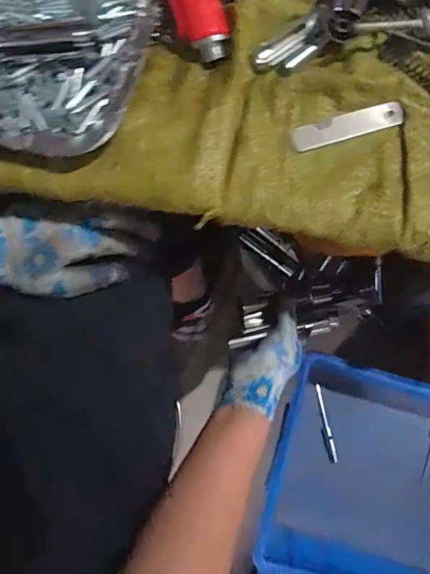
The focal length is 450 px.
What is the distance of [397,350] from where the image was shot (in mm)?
830

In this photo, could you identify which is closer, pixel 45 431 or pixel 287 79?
pixel 287 79

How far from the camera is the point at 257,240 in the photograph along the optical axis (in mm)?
793

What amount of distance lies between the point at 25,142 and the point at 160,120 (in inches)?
3.65

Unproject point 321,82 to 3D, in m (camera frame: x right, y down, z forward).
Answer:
(0.079, -0.150, 0.306)

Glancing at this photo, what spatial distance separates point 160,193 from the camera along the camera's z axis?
0.324 m

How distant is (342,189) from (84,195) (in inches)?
7.41

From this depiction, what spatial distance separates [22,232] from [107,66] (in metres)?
0.156

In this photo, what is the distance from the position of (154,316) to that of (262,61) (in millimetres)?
293

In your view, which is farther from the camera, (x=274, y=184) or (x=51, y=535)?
(x=51, y=535)

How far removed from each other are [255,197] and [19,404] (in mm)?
254

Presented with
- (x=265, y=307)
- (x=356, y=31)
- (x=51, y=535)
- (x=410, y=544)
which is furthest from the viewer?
(x=410, y=544)

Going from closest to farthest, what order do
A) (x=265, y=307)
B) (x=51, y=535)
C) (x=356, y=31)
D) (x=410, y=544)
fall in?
(x=356, y=31)
(x=51, y=535)
(x=265, y=307)
(x=410, y=544)

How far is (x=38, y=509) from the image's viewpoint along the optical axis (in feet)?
1.236

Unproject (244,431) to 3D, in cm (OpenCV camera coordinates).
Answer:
(3.2, 13.7, 44.8)

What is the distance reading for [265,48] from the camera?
31.8 cm

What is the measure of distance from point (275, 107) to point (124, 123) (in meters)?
0.111

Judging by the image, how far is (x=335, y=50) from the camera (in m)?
0.326

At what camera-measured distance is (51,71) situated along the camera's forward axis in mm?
325

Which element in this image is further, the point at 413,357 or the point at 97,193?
the point at 413,357

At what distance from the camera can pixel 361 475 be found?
68.6 centimetres

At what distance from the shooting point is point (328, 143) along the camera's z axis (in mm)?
315

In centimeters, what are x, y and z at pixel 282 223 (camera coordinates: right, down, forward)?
(4.9, -4.7, 30.9)
